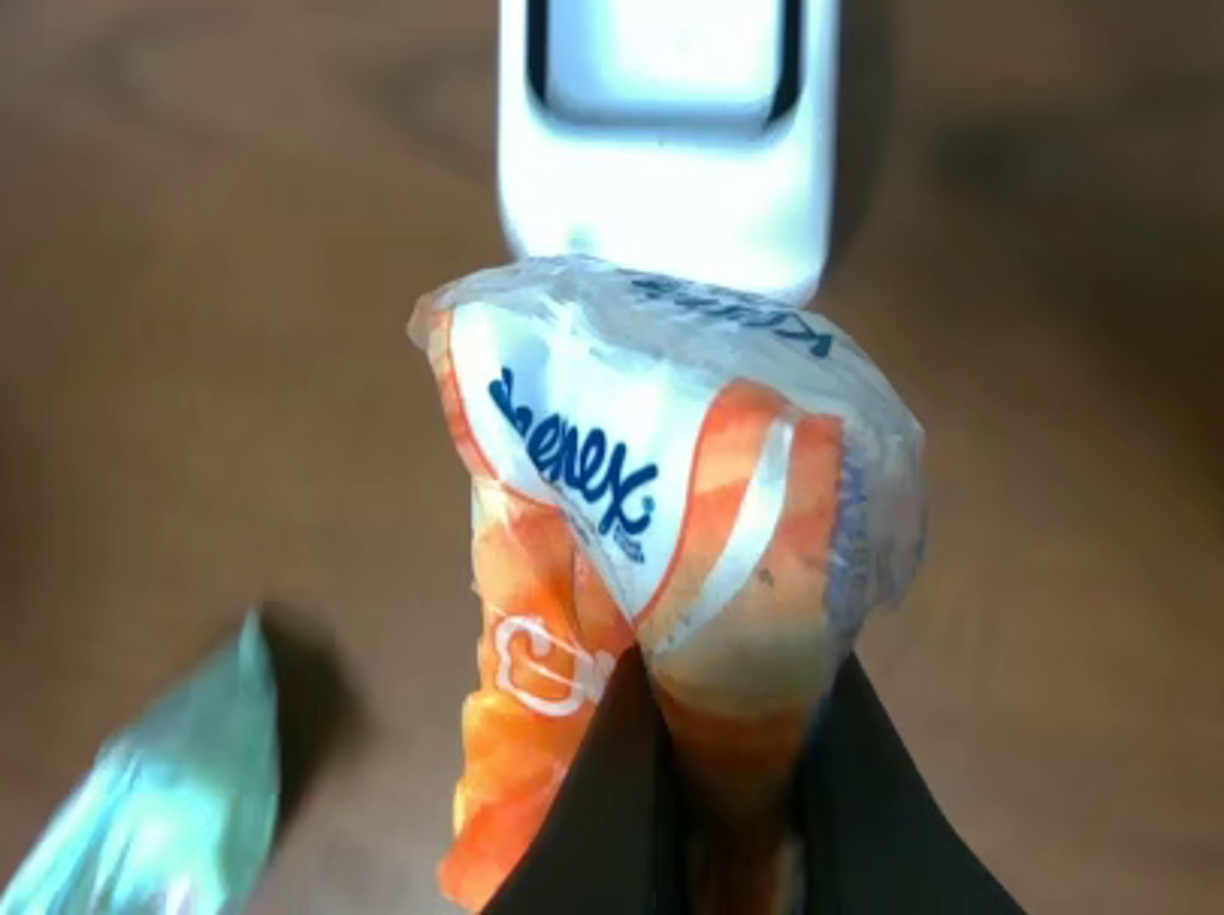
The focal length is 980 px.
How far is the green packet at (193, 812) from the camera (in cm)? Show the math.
Physical size ≈ 5.2 cm
Edges: (103, 748), (265, 864)
Apparent size = √((265 − 103)² + (864 − 748)²) = 199 px
Depth = focal length × physical size ÷ apparent size = 980 × 5.2 ÷ 199 = 25.6 cm
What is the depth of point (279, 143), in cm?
33.5
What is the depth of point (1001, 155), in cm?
31.3
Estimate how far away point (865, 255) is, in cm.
30.9
